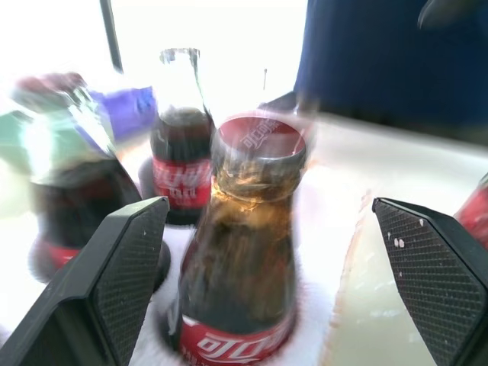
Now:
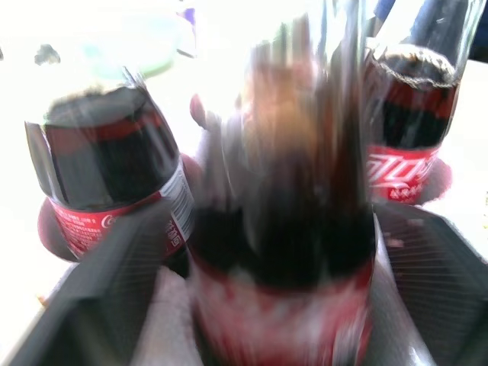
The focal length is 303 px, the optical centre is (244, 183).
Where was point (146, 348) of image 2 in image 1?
out of view
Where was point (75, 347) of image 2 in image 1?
on the gripper
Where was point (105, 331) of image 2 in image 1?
on the gripper
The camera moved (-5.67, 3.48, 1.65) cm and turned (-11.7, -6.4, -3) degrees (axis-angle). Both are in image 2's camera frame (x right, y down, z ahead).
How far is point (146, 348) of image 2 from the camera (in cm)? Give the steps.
Same point in image 1: out of view, so can't triangulate
Estimated depth ≈ 7.2 cm
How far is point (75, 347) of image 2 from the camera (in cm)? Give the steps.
Same point in image 1: it moves with the camera, so can't triangulate
Estimated depth ≈ 5.8 cm
